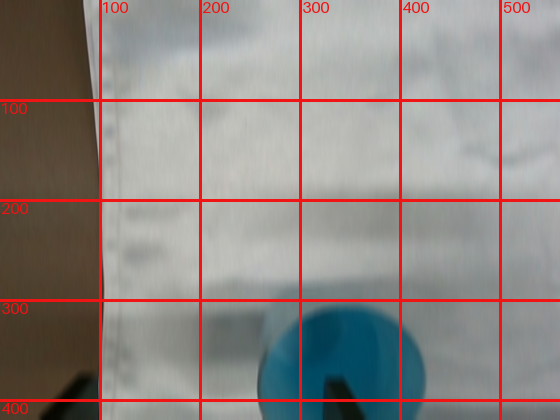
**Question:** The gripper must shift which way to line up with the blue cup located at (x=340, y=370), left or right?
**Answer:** Right.

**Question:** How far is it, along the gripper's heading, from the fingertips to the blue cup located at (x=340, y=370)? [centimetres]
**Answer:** 8.1 cm.

